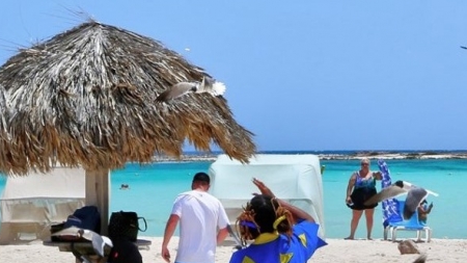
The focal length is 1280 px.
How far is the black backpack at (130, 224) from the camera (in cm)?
1092.2
